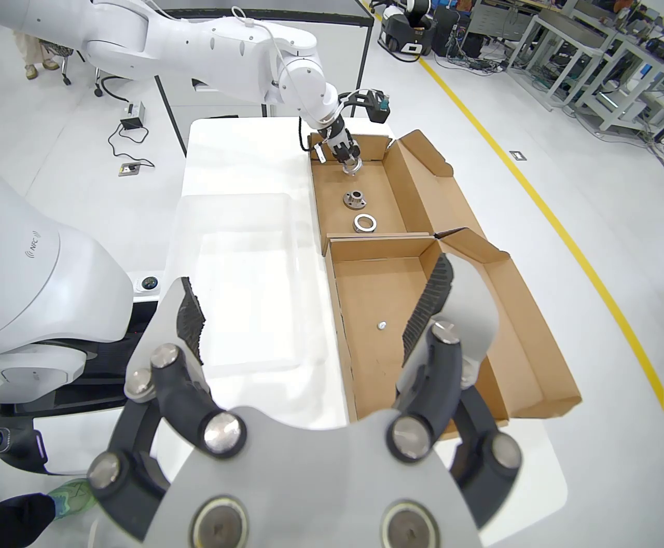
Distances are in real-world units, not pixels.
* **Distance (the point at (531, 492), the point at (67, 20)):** 92.6 cm.
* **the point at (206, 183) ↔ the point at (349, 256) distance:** 38.0 cm.
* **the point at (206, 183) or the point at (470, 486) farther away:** The point at (206, 183).
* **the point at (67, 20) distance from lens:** 27.2 cm.
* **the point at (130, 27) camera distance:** 30.7 cm.
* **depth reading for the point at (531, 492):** 34.2 cm.
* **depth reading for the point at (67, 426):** 57.8 cm.
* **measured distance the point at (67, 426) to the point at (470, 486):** 91.6 cm.
